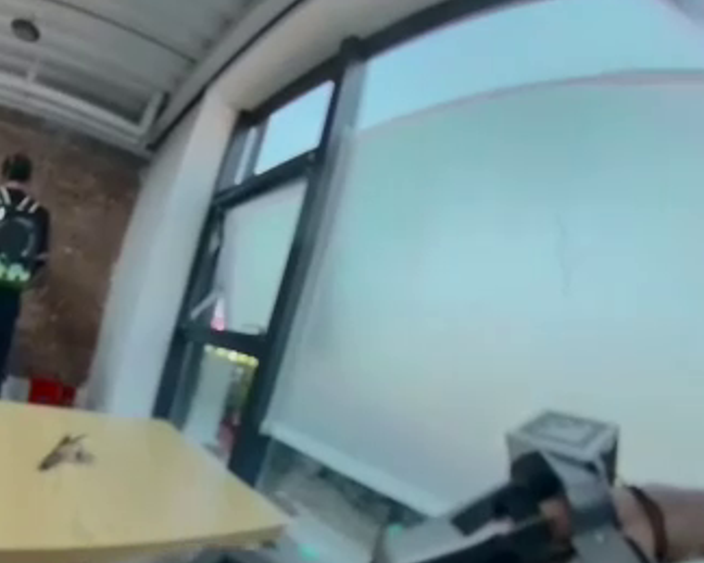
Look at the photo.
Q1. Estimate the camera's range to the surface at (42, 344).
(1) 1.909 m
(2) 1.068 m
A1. 1

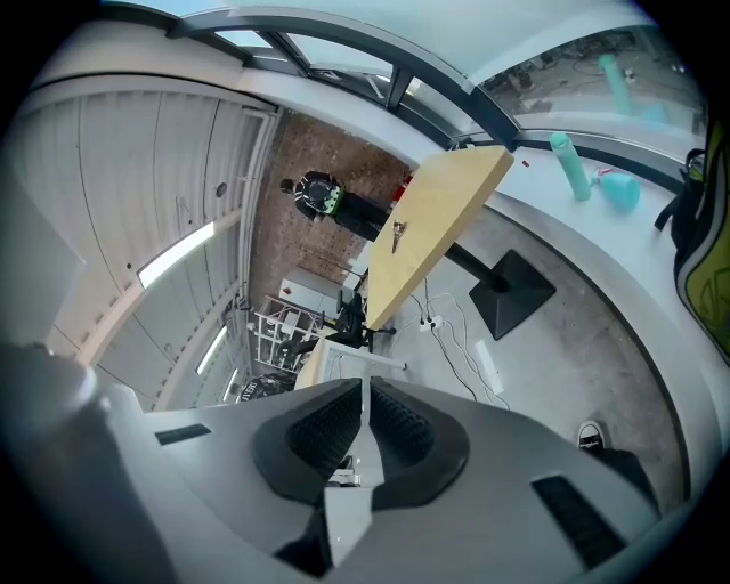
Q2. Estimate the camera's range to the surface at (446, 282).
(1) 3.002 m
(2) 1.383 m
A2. 2

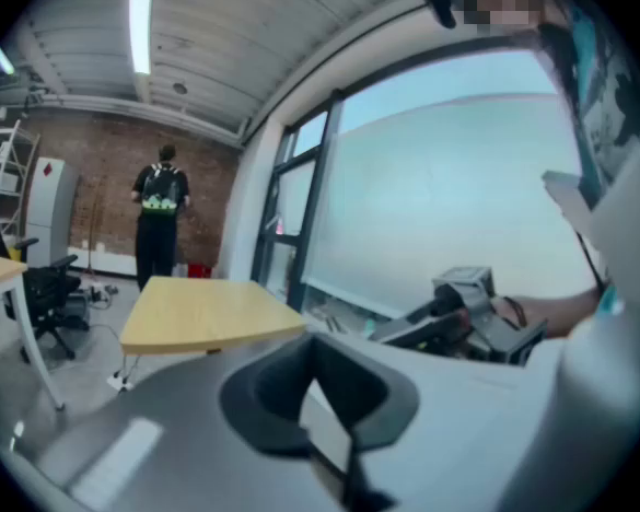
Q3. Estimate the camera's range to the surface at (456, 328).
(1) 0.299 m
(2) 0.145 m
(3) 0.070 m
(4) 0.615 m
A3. 2

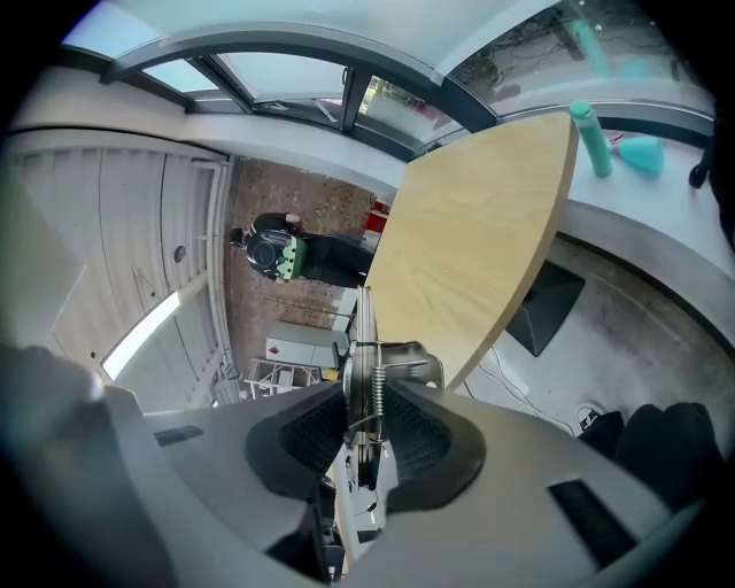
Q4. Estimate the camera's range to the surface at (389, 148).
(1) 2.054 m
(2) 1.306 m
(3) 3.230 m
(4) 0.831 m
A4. 2

